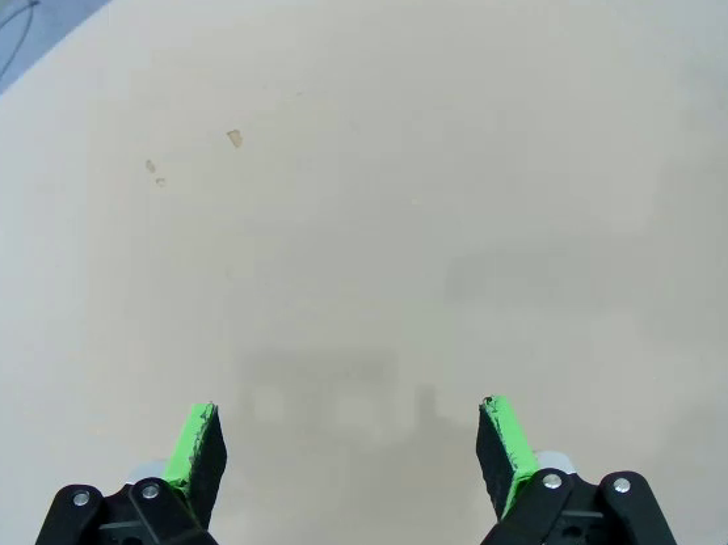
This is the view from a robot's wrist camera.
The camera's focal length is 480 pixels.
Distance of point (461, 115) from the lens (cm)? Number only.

26.2

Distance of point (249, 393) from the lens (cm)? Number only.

25.0

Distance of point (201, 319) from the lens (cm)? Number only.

25.7

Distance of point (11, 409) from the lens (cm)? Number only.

25.8

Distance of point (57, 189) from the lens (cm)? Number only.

27.8

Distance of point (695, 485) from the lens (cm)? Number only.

22.0

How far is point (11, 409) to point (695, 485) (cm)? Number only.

45.2

